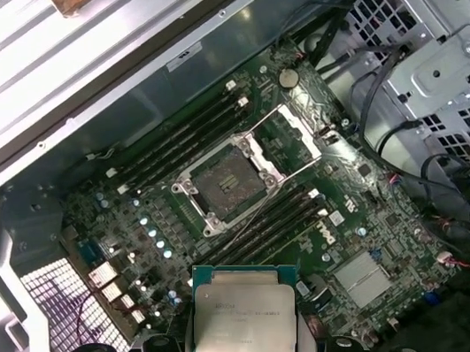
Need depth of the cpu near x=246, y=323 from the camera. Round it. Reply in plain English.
15 centimeters or so.
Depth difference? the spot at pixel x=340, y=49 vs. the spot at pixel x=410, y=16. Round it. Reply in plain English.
Depth difference is 9 centimeters.
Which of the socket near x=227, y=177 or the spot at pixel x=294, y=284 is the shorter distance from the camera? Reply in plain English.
The spot at pixel x=294, y=284 is closer.
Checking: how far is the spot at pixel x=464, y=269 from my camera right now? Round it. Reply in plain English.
Maybe 36 centimeters.
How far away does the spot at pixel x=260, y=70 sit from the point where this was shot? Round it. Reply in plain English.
Somewhere near 36 centimeters.
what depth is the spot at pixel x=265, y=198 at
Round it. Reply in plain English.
The depth is 36 centimeters.
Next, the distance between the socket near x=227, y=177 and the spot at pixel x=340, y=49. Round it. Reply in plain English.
They're about 19 centimeters apart.
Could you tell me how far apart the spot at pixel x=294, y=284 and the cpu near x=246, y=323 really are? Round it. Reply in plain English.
Around 3 centimeters, point to point.
